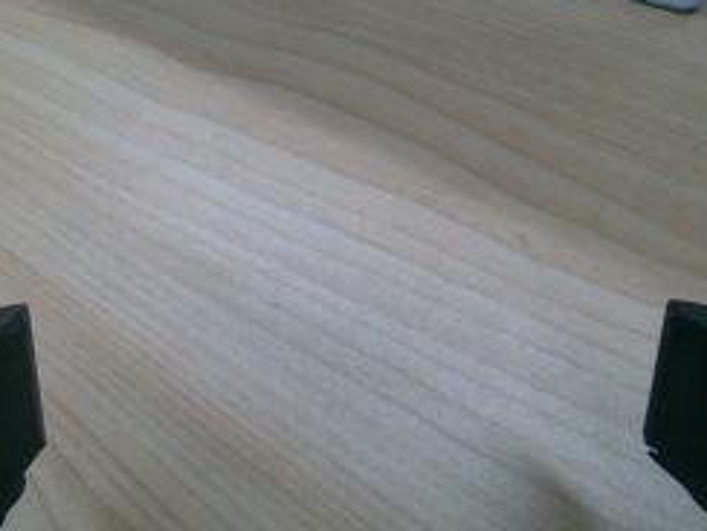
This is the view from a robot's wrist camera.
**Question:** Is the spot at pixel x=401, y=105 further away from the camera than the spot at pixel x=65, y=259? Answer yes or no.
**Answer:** yes

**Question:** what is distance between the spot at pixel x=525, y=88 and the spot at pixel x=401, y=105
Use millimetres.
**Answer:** 33

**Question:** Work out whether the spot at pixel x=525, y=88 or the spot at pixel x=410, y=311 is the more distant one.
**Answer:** spot at pixel x=525, y=88

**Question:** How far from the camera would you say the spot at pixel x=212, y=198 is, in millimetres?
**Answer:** 143

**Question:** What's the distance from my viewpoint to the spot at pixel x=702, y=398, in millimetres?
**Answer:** 82

